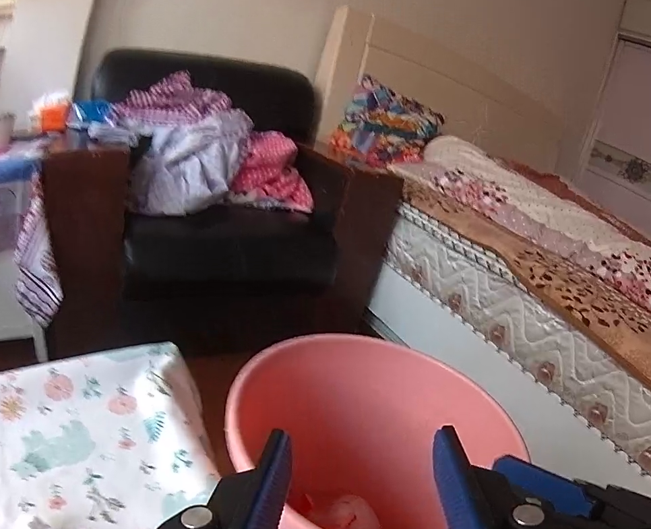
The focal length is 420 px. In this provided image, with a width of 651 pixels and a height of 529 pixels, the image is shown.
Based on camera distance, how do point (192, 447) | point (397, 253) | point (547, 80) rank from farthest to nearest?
point (547, 80) > point (397, 253) > point (192, 447)

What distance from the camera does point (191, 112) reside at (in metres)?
1.194

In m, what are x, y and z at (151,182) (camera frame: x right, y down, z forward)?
(-0.416, -0.208, 0.924)

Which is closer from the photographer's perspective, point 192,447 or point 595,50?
point 192,447

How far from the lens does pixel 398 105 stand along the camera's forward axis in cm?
154.3

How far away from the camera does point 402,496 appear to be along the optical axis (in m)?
0.377

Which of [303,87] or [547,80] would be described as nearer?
[303,87]

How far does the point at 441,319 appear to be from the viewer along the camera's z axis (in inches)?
42.05

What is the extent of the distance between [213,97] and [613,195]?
2.765m

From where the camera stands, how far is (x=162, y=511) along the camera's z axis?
0.670 feet

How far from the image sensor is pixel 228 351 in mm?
1068

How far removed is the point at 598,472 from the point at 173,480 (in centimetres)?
85.4

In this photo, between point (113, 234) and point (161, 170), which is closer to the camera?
point (113, 234)

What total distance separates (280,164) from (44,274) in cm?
70.1

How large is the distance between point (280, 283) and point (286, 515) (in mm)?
877

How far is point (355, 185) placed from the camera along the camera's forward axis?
1071mm

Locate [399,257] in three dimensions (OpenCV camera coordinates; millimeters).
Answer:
(213, -21, 1199)

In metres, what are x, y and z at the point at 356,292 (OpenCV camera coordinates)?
(0.093, 0.082, 1.234)

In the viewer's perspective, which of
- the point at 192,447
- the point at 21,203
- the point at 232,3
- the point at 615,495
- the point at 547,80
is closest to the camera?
the point at 615,495

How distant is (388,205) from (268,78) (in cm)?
68.9

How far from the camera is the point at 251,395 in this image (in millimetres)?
278

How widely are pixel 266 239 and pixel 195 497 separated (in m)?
0.842

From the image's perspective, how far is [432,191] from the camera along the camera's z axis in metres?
1.295
